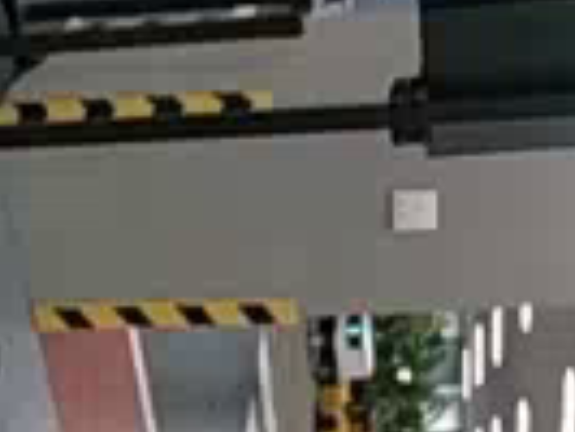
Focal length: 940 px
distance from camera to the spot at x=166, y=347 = 4.45 m
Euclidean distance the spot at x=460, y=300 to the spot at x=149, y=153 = 1.00 m
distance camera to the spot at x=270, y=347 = 7.57 m
